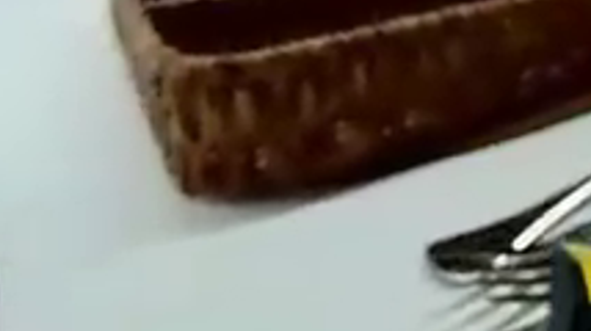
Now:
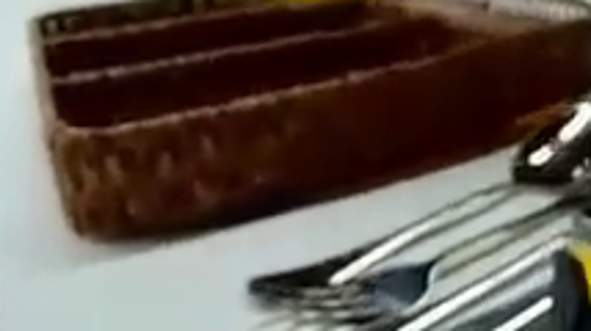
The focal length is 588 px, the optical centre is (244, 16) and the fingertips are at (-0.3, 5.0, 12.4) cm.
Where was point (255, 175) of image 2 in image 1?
[407, 114]
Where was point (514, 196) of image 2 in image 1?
out of view
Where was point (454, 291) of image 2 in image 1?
out of view
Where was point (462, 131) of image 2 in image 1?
out of view
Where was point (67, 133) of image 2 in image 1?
[182, 63]
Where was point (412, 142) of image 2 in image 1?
[574, 75]
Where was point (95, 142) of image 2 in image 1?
[221, 71]
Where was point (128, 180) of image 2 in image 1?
[260, 122]
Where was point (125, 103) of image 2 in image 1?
[232, 33]
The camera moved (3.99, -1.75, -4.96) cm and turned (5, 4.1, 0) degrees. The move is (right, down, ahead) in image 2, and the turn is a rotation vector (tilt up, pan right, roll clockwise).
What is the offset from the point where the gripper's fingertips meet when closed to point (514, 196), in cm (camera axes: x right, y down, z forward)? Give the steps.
Match in image 1: out of view, so can't triangulate
Depth by eye: about 23.7 cm
Right of the camera: about 12.2 cm
Down from the camera: about 8.2 cm
Offset = (right, down, depth) - fingertips = (12.2, 8.2, 23.7) - (-0.3, 5.0, 12.4) = (12.5, 3.2, 11.3) cm
Between the fingers? no
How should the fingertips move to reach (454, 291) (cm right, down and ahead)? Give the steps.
Match in image 1: out of view, so can't triangulate
Depth by eye: about 18.4 cm
Right of the camera: about 7.5 cm
Down from the camera: about 9.8 cm
Offset = (right, down, depth) - fingertips = (7.5, 9.8, 18.4) - (-0.3, 5.0, 12.4) = (7.8, 4.8, 6.0) cm
Between the fingers? no
